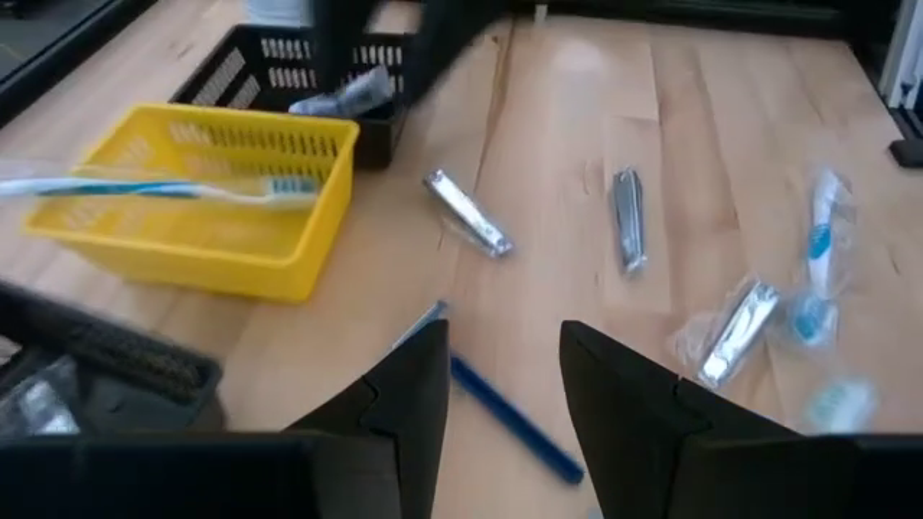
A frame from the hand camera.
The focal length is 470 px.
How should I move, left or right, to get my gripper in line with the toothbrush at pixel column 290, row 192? left
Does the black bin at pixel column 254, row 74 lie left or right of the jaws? left
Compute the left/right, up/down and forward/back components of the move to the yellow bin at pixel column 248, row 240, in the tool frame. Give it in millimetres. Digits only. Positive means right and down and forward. (-149, 31, 187)
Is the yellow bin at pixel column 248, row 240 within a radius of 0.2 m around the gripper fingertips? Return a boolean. False
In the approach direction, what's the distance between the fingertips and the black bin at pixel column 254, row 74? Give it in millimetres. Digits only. 322
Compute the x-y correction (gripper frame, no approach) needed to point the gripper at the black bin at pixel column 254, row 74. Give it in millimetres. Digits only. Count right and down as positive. (-188, -73)
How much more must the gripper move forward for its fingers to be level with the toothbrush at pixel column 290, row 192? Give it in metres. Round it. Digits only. 0.20
